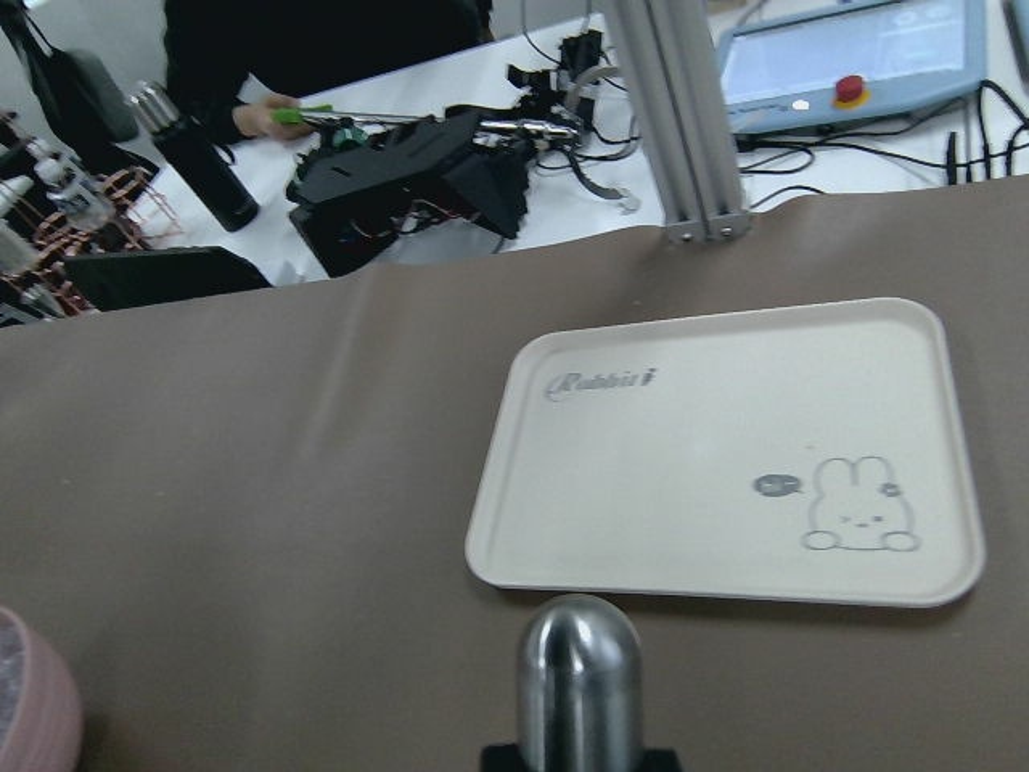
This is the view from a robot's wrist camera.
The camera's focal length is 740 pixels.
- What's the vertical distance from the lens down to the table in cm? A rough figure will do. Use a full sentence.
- The camera is 42 cm above the table.
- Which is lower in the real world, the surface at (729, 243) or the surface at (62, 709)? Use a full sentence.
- The one that's lower is the surface at (729, 243).
